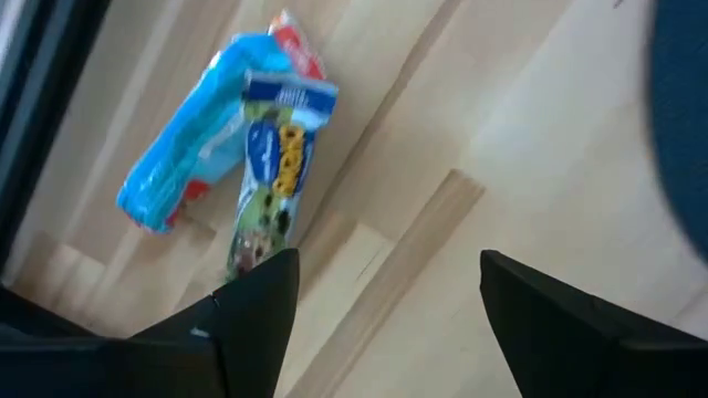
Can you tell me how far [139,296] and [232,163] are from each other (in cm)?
10.5

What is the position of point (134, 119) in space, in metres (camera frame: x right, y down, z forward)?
(-0.115, -0.043, 0.184)

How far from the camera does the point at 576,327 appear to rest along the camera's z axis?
0.213ft

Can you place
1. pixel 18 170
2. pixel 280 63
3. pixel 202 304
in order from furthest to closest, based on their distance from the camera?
1. pixel 18 170
2. pixel 280 63
3. pixel 202 304

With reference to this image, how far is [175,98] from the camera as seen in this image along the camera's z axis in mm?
181

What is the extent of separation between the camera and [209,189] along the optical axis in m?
0.190

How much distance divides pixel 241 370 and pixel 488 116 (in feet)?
0.532

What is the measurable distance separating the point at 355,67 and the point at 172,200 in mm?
109

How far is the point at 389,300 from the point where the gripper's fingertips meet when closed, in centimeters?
10.5

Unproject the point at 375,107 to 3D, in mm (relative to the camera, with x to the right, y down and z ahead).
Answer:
(9, -48, 180)

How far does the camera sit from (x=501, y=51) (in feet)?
0.565

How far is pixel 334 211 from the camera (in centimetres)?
19.5

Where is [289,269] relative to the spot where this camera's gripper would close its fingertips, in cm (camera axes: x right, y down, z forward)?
(-2.8, -0.2, -1.7)

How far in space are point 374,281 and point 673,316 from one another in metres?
0.176

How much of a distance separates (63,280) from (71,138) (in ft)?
0.280

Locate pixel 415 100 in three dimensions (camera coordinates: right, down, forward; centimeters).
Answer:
(2.9, -5.1, 17.9)

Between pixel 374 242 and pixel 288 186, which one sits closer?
pixel 288 186

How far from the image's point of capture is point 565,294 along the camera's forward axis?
0.074m

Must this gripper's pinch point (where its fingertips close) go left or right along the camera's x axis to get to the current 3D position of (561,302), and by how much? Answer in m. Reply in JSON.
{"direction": "right", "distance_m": 0.030}

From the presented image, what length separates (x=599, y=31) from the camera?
6.65 inches

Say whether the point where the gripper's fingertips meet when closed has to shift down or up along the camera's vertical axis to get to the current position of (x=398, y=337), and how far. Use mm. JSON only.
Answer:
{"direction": "down", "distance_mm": 62}

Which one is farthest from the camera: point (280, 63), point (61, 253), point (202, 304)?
point (61, 253)

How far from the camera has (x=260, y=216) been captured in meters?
0.168

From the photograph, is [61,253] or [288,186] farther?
[61,253]

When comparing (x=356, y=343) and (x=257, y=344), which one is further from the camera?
(x=356, y=343)

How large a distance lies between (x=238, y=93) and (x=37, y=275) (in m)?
0.169

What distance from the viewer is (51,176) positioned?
19.2cm
